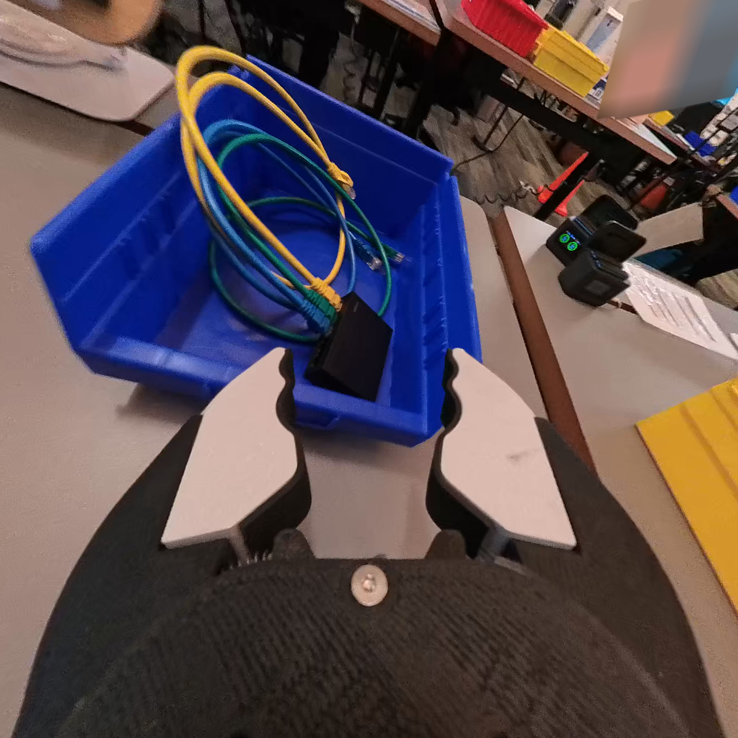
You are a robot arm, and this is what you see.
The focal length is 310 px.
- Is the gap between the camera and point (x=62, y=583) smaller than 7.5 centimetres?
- No.
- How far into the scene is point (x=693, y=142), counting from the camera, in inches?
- 137.3 inches.
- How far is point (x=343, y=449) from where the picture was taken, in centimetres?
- 23.3 centimetres.
